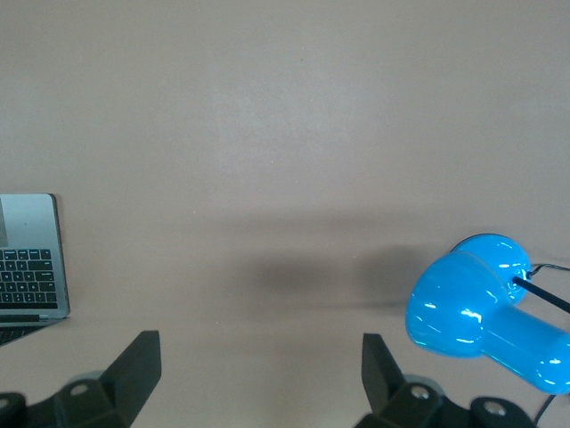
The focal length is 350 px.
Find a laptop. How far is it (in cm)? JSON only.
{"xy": [34, 302], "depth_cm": 57.6}
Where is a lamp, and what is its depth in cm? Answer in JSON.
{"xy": [464, 314], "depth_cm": 31.8}
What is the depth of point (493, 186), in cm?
54.0
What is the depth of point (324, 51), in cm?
51.2
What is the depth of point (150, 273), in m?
0.574
